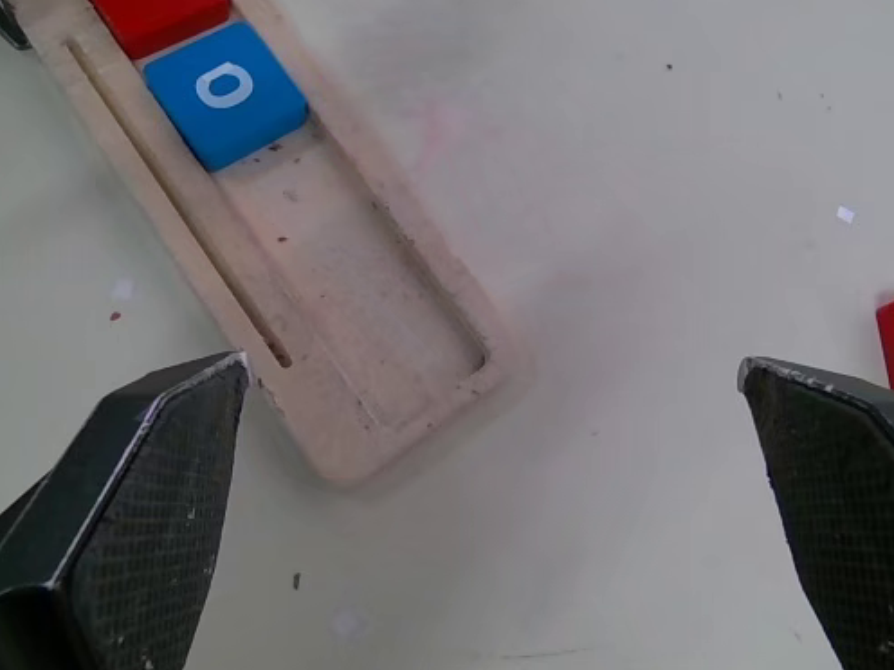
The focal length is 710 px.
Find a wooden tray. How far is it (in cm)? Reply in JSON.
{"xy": [319, 263], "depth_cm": 18.1}
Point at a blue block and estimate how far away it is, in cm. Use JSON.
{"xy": [222, 89], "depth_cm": 18.5}
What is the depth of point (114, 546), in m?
0.062
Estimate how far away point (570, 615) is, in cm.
16.5
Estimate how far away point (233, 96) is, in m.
0.185
